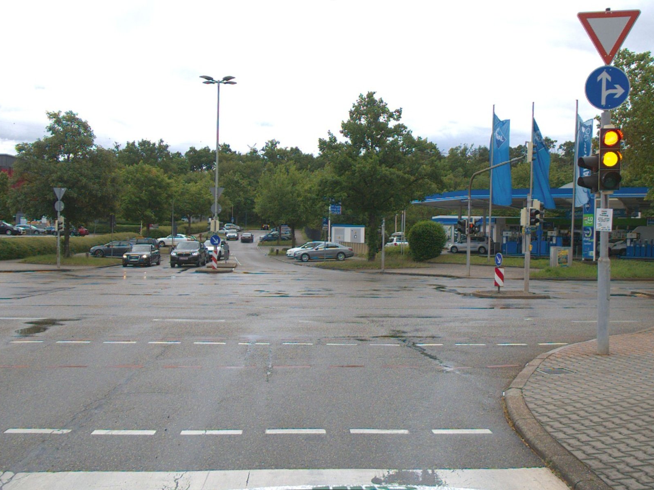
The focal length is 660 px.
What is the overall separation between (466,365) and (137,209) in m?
64.2

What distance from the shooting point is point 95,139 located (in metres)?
46.1

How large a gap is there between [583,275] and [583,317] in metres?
21.0

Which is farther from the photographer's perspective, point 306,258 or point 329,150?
point 306,258

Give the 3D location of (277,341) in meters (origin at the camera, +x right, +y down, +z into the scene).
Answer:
(-0.80, 1.50, 10.74)

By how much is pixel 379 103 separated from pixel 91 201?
20580mm

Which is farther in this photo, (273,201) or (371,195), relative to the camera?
(273,201)

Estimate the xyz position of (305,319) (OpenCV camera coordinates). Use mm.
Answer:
(-439, 1491, 13826)

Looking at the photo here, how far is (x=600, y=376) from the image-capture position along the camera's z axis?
7546mm

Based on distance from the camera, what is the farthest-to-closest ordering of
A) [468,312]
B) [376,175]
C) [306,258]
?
[306,258] > [376,175] > [468,312]

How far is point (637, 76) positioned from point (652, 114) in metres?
28.5

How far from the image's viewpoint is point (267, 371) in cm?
812

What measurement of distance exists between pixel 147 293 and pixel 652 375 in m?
15.9

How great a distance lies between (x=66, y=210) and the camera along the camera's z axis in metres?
43.5

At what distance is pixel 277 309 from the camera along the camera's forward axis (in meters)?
15.6

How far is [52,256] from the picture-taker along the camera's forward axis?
145 feet

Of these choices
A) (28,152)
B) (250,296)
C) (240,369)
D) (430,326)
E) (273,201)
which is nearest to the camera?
(240,369)

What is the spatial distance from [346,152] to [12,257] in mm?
24299

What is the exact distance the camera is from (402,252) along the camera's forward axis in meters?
52.7

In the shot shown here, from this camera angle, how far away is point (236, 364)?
8.47 metres

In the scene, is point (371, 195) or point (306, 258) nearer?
point (371, 195)

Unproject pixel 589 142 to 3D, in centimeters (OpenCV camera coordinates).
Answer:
(1705, -634, 4280)

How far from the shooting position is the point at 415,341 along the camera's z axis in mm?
10848
